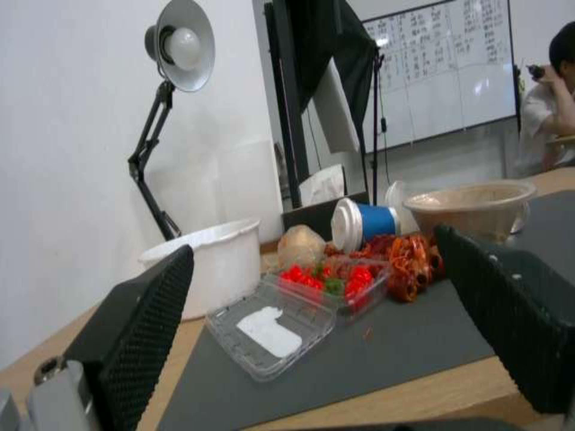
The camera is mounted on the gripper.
Input: Which sits further from the lens, point [456, 18] or point [179, 183]?
Output: It would be point [456, 18].
Input: What's the depth of point [86, 273] in this frame?
Output: Around 832 mm.
Input: Identify the one closer to the camera: point [111, 391] or point [467, 28].
Output: That's point [111, 391].
Input: Depth to point [309, 158], please.
Output: Roughly 2842 mm.
Input: So how far is point [269, 184] from point [86, 273]?
Output: Roughly 566 mm.
